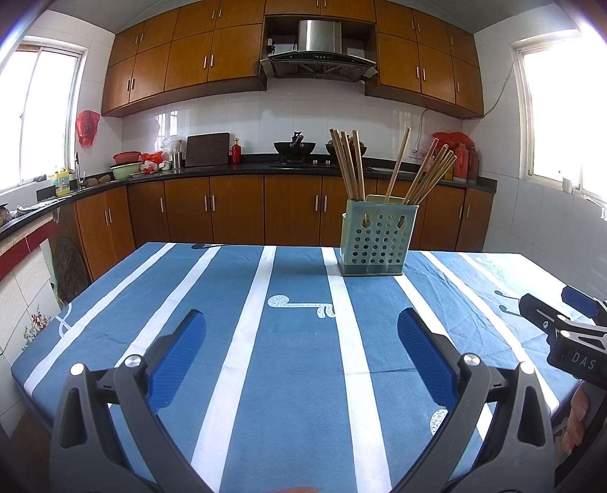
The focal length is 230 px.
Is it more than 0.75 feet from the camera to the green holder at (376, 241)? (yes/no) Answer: yes
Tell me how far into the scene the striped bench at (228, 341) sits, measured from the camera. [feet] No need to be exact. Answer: 1 foot
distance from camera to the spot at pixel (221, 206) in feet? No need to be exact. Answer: 5 feet
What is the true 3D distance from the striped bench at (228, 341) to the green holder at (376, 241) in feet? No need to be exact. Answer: 1 foot
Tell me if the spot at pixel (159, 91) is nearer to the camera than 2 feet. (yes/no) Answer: no
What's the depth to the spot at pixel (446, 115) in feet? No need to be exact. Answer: 6 feet
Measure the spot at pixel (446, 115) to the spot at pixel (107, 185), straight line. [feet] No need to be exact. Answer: 10 feet
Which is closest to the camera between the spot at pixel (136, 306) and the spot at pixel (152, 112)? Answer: the spot at pixel (136, 306)
